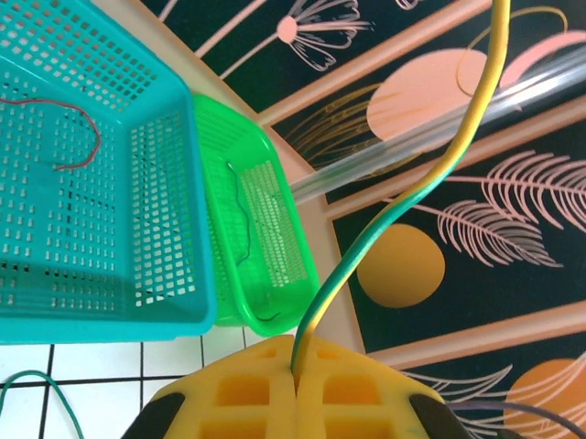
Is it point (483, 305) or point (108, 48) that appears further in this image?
point (483, 305)

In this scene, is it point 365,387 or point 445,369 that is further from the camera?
point 445,369

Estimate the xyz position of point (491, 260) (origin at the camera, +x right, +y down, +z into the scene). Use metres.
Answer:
(0.374, 0.072, 0.672)

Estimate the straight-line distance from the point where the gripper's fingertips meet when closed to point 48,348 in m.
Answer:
0.332

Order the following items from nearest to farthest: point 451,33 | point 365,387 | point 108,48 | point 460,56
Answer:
point 365,387
point 108,48
point 451,33
point 460,56

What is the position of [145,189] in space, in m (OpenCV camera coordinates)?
(-0.187, -0.041, 0.461)

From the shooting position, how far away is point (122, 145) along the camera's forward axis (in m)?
0.490

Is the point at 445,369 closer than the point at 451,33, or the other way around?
the point at 451,33

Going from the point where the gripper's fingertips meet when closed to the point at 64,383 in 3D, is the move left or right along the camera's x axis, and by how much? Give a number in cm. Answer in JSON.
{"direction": "left", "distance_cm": 20.9}

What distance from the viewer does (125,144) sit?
0.494 meters

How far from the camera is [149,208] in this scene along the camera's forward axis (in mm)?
447

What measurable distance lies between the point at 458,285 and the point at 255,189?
43.4 centimetres

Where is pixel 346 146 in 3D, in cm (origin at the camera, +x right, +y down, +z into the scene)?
(12.5, -16.9, 81.9)

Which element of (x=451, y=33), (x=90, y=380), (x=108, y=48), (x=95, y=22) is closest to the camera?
(x=90, y=380)

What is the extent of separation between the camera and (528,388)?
58.5cm

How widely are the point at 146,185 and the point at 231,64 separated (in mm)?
249

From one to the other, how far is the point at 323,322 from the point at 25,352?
580 mm

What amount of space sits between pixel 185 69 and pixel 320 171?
0.415m

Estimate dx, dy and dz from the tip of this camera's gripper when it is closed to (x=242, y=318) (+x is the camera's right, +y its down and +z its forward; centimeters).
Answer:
(-6.4, 9.0, 36.9)

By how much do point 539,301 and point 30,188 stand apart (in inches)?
29.63

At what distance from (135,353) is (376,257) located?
531mm

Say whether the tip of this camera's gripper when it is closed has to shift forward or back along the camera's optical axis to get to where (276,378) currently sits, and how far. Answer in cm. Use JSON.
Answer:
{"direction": "back", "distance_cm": 2.4}

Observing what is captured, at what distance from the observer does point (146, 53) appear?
44.5cm

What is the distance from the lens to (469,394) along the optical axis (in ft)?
2.043

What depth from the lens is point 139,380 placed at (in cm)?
39.4

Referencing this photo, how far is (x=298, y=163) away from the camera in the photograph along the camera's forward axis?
2.775ft

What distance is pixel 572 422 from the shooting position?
21.51 inches
